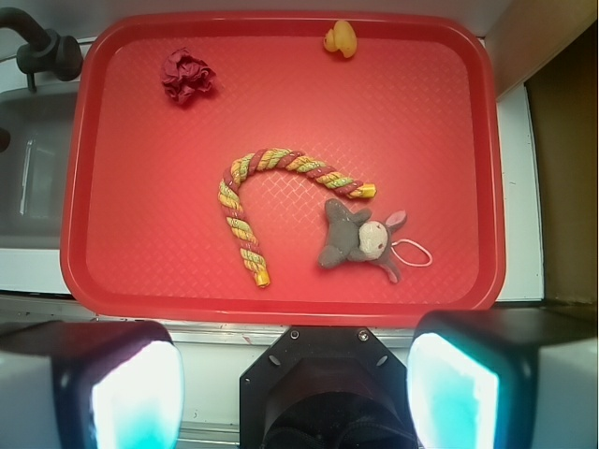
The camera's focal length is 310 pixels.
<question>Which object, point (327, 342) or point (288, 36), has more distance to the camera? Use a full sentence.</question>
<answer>Out of point (327, 342) and point (288, 36), the one further from the camera is point (288, 36).</answer>
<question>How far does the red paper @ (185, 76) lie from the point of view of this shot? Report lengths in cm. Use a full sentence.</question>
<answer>Along the camera's viewing axis, the red paper @ (185, 76) is 28.2 centimetres out.</answer>
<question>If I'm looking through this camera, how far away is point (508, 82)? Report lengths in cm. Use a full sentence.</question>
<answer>From the viewpoint of this photo, point (508, 82) is 28.3 centimetres away.</answer>
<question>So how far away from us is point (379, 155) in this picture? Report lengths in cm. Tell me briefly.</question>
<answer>The scene depth at point (379, 155) is 29.6 centimetres.</answer>
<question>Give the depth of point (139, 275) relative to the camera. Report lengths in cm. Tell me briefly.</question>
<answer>Point (139, 275) sits 29.2 centimetres from the camera.</answer>
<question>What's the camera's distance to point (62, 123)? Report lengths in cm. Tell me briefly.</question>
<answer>Looking through the camera, point (62, 123) is about 31.4 centimetres away.</answer>
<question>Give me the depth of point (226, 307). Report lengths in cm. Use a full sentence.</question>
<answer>As far as I can tell, point (226, 307) is 27.8 centimetres from the camera.</answer>
